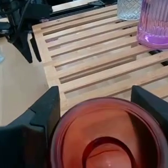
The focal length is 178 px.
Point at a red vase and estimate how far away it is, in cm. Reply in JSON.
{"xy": [110, 135], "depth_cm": 6.5}
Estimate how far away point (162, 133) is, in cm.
6.5
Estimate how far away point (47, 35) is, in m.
0.334
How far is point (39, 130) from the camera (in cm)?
6.6
